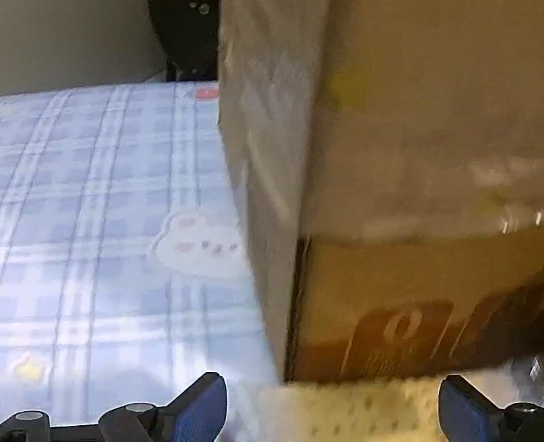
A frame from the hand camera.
Point (194,122) is less than 25 inches from camera, true?
Answer:
Yes.
How far away from the viewer does point (461,42) sit?
Answer:
4.0 inches.
What's the z-distance of point (351,274) from the camera?
Answer:
5.9 inches.
From where the camera stands, is point (512,58) or point (109,15) closer?
Answer:
Point (512,58).
How far from point (109,15) is point (461,42)?
Answer:
50.8 inches.
Which is closer: point (409,335), point (241,336)?
Answer:
Point (409,335).
